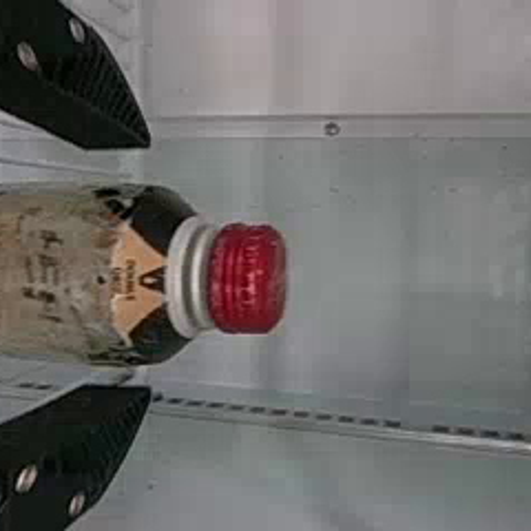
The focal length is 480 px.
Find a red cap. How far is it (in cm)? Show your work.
Pixel: (248, 253)
Endpoints: (245, 333), (251, 227)
Apparent size = √((251 - 245)² + (333 - 227)²) = 106 px
Real size ≈ 3.4 cm
Distance from the camera = focal length · real size / apparent size = 480 · 3.4 / 106 = 15.4 cm
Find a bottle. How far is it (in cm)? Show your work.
Pixel: (82, 273)
Endpoints: (101, 186), (101, 363)
Apparent size = 363 - 186 = 177 px
Real size ≈ 5.8 cm
Distance from the camera = focal length · real size / apparent size = 480 · 5.8 / 177 = 15.7 cm
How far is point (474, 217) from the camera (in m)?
0.296
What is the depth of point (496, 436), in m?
0.271
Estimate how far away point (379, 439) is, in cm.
27.6
